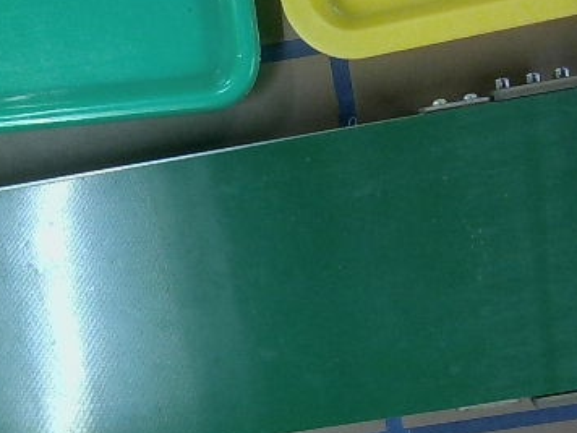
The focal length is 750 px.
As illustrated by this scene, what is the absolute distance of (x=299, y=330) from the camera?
37.5 centimetres

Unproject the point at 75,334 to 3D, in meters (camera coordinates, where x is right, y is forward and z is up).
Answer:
(-0.107, 0.386, -0.060)

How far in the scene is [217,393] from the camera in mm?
382

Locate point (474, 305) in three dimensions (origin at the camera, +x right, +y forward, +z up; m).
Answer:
(0.092, 0.365, -0.044)

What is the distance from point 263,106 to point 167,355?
0.486ft

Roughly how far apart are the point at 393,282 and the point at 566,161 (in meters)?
0.101

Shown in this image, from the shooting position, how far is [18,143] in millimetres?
446

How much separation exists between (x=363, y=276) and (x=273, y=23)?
152mm

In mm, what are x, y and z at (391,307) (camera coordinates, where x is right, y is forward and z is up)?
(51, 369, -45)

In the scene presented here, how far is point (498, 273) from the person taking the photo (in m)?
0.362

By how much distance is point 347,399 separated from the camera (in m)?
0.377

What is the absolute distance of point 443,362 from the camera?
37.0 cm

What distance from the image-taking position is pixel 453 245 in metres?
0.363

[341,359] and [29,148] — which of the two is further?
[29,148]

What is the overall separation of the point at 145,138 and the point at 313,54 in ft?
0.349

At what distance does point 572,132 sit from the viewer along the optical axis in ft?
1.151

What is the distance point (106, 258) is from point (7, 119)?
0.102 metres

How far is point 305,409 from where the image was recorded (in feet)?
1.243

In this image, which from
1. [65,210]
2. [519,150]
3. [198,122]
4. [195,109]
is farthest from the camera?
[198,122]

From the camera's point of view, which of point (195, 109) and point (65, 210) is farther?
point (195, 109)

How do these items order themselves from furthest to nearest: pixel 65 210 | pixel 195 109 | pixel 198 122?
pixel 198 122
pixel 195 109
pixel 65 210

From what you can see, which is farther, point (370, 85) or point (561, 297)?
point (370, 85)

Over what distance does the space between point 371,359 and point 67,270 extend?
0.518 feet
